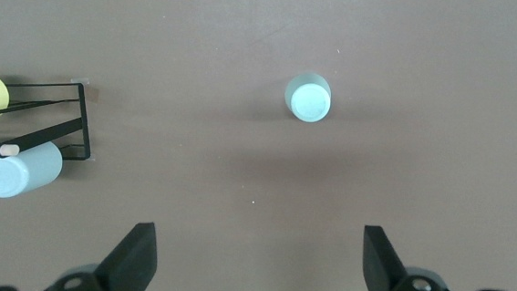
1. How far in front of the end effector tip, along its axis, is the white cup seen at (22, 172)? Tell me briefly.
29.0cm or so.
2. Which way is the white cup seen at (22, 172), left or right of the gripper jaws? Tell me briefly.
Left, that's it.
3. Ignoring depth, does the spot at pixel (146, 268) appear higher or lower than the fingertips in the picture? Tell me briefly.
The spot at pixel (146, 268) is lower in the picture.
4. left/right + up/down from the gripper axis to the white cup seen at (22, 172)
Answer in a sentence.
It's 33.2cm to the left and 6.2cm down in the gripper's frame.
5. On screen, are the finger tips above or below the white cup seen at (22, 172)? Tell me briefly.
In the picture, the finger tips are below the white cup seen at (22, 172).
